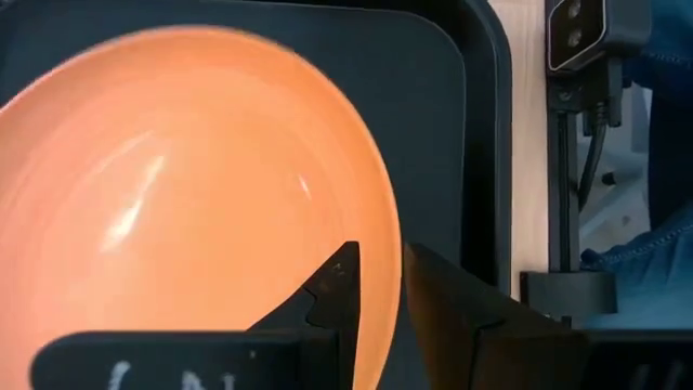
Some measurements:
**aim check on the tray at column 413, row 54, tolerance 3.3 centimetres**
no

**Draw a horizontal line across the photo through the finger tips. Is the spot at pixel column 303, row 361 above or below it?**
The spot at pixel column 303, row 361 appears below the finger tips in the photo.

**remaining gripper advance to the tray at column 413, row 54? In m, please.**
0.148 metres or so.

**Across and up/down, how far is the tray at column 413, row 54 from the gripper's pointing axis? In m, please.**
You'd move 0.031 metres right and 0.065 metres up.

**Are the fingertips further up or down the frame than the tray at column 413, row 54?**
The fingertips are further down in the frame.

